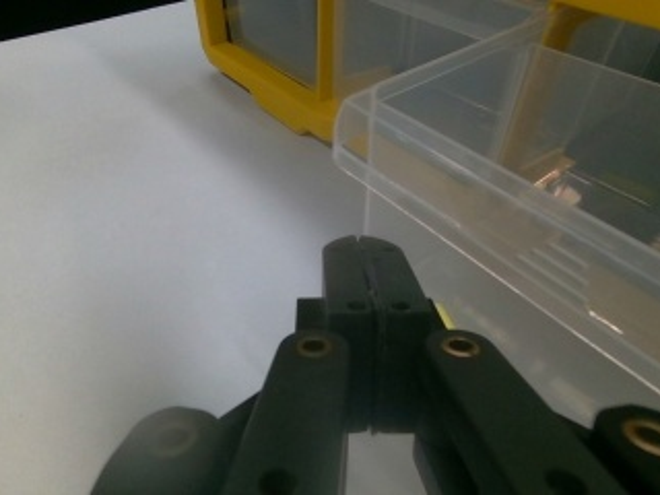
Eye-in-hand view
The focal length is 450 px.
What is the distance between point 359,351 and point 137,141, measured point to point (inches)? 9.9
How far away from the viewer does point 137,141 sit (inches)? 11.0
What's the distance from my viewpoint to point 267,31 (inches)? 11.4
How far back from the lens is point 219,250 (inches)? 8.4
Can you tell me which is farther away, point 135,184 or point 359,351? point 135,184
What is the depth value of point 44,56 (inches)? 14.6
Distance between point 267,31 and point 219,250 please
Use inches. 6.4
So how far away from us is point 60,298 in this picture (inches)? 7.5
